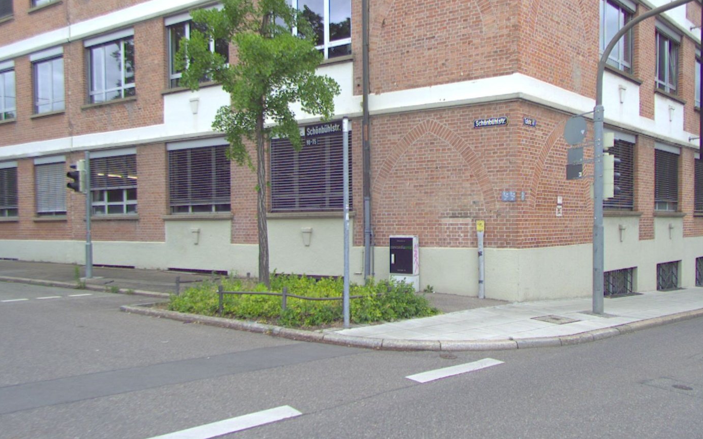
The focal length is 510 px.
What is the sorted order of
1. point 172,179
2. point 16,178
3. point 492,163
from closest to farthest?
1. point 492,163
2. point 172,179
3. point 16,178

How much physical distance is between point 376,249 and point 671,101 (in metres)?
11.3

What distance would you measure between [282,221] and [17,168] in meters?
12.5

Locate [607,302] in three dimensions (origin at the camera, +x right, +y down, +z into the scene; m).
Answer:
(5.76, 1.79, 11.36)

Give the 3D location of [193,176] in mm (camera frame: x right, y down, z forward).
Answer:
(-5380, -1411, 17304)

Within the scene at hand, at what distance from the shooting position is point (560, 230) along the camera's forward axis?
38.2 feet

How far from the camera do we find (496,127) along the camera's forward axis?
10.8 m

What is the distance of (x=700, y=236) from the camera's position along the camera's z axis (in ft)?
59.8

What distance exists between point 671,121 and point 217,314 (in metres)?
15.5

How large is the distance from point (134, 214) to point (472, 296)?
11.3m

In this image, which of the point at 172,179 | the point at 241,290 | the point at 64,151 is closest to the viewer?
the point at 241,290

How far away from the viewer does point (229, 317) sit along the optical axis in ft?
25.9

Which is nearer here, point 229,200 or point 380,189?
point 380,189

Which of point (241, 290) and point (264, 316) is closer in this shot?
point (264, 316)

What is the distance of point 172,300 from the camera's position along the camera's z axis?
9.05 m

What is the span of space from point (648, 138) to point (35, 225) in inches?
824

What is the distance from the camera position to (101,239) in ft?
55.7

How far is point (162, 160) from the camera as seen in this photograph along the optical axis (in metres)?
15.6

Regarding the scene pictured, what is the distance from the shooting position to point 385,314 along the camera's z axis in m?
8.02

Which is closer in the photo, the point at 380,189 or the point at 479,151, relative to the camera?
the point at 479,151

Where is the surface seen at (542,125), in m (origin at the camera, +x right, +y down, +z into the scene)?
(4.18, -1.96, 11.14)

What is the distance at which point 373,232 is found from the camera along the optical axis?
477 inches

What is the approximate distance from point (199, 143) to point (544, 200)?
9627mm
